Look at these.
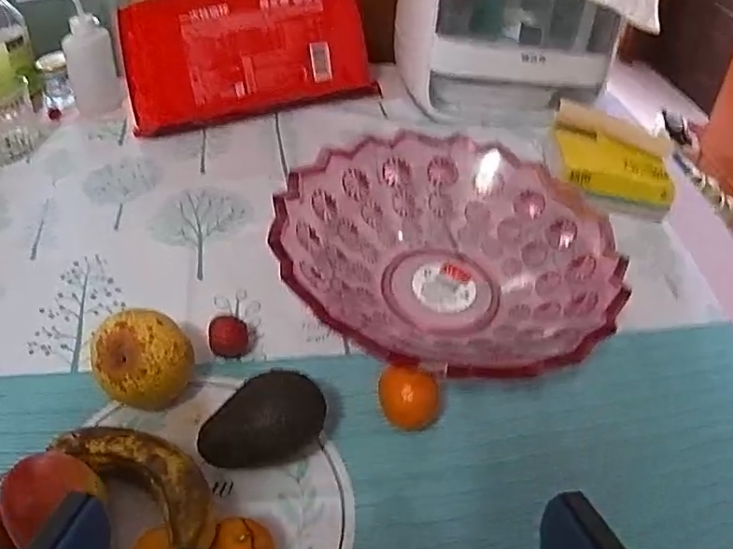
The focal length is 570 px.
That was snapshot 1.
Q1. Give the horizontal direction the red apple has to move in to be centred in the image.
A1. right

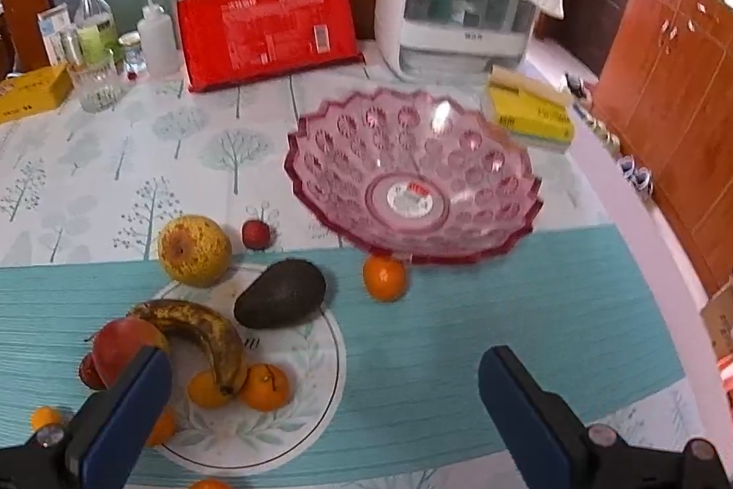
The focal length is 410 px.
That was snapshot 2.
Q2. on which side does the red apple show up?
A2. left

